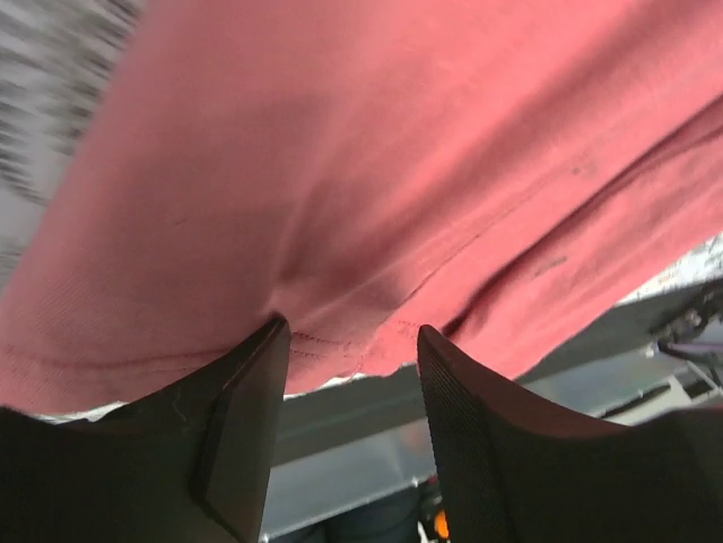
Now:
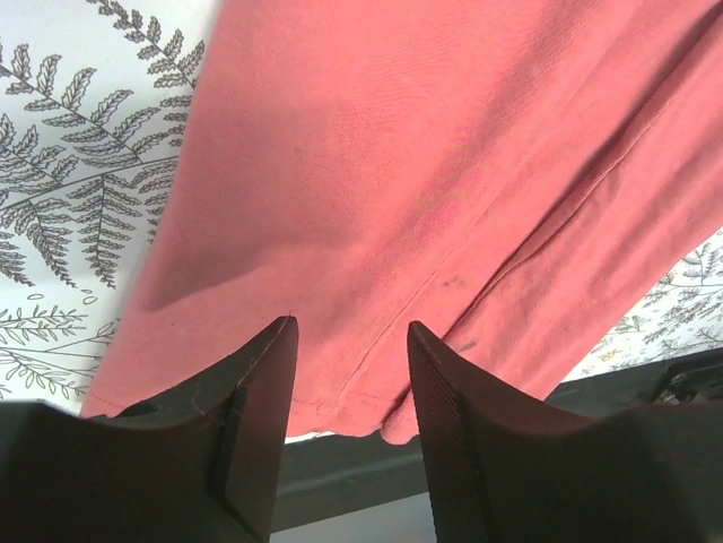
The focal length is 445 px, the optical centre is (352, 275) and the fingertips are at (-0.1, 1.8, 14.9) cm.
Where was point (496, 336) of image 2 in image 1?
[595, 251]
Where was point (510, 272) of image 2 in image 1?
[663, 159]
